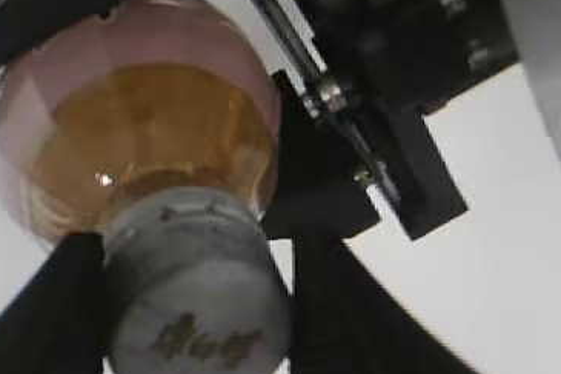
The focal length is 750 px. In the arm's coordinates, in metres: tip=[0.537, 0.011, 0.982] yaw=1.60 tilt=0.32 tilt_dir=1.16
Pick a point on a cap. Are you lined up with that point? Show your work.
Cap: at (197, 319)
Going straight down, the gripper lands at: (200, 291)
Offset right in the image ≈ -0.005 m
Offset up in the image ≈ 0.006 m (measured parallel to the ground, though from here the point appears below the landing spot)
Image right, in the arm's axes = (cos(yaw), sin(yaw)) = (cos(1.60), sin(1.60)) = (-0.029, 1.000)
Image up, in the arm's axes = (-sin(yaw), cos(yaw)) = (-1.000, -0.029)
Move = offset right × image right + offset up × image up = -0.005 × (-0.029, 1.000) + 0.006 × (-1.000, -0.029) = (-0.006, -0.005) m
Goal = tip + move = (0.537, 0.011) + (-0.006, -0.005) = (0.531, 0.006) m
Length of the move = √((-0.006)² + (-0.005)²) = 0.008 m
Lined up (within 0.02 m)? 0.008 < 0.02, so yes
